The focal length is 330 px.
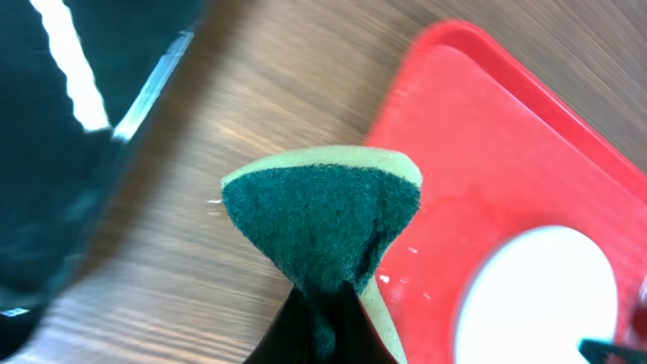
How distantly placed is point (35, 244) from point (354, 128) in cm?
20.1

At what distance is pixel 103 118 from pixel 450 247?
260 mm

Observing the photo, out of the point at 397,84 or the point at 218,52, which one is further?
the point at 397,84

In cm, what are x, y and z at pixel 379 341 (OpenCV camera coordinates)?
(1.1, 3.0, 6.2)

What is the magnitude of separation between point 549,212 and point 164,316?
33.3cm

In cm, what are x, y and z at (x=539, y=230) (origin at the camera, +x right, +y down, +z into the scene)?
(20.1, 4.3, 30.4)

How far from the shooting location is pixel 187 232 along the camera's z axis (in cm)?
20.4

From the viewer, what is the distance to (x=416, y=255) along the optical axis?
0.260 metres

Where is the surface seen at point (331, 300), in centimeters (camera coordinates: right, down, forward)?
(0.2, 3.0, 8.5)

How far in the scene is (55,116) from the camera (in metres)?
0.174

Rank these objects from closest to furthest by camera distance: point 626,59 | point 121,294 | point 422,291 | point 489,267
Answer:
point 121,294, point 422,291, point 489,267, point 626,59

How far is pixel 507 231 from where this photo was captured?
0.953 feet

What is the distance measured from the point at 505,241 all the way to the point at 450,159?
0.098m

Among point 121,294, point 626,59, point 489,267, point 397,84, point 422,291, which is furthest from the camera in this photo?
point 626,59

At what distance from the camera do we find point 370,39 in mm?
234

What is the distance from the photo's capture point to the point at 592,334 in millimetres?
337

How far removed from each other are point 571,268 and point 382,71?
0.897 ft

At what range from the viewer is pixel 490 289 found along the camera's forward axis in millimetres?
288

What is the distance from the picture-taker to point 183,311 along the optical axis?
208 mm

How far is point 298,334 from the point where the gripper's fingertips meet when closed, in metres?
0.027

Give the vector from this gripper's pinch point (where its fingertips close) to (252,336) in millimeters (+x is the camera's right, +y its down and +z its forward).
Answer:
(-48, 71, 129)

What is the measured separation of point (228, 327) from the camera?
218 millimetres

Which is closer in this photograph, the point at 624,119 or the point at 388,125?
the point at 388,125

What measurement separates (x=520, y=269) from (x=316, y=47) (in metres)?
0.262

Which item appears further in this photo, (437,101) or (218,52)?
(437,101)

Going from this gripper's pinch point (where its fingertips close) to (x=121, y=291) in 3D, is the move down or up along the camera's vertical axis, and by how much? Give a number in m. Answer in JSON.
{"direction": "down", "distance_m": 0.031}

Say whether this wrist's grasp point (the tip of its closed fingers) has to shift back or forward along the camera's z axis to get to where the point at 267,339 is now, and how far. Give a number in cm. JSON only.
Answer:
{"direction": "back", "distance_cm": 3.2}
